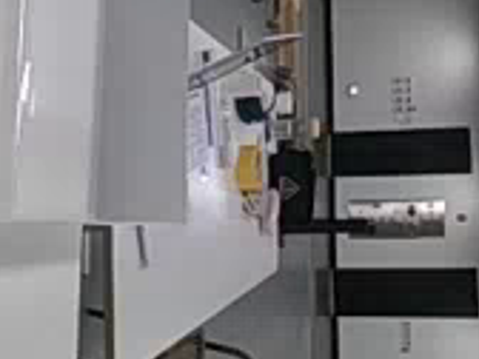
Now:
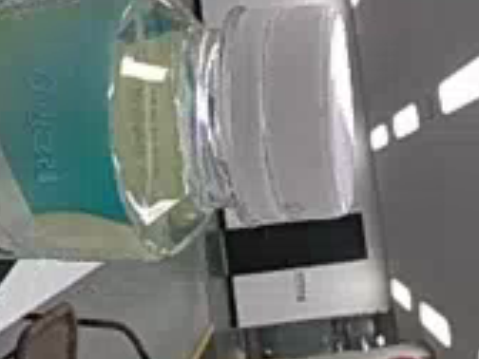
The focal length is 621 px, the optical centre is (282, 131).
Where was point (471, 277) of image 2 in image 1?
out of view
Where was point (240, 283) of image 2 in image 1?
[345, 325]
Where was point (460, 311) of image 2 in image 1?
out of view
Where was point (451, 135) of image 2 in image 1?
out of view
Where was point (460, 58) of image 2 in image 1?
out of view
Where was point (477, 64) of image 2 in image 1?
out of view
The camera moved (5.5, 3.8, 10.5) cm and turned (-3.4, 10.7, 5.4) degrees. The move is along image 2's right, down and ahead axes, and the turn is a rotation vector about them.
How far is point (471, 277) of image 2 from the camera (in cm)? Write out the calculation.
In image 1: out of view, so can't triangulate
Depth ≈ 537.9 cm
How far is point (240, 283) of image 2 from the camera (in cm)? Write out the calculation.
In image 1: (345, 325)
Lens distortion: small
Without the rotation = (345, 325) rotated by (3.4, -10.7, -5.4) degrees = (245, 283)
Parallax in x = 245 - 240 = 5 px, too small to triangulate
Depth ≈ 869.8 cm
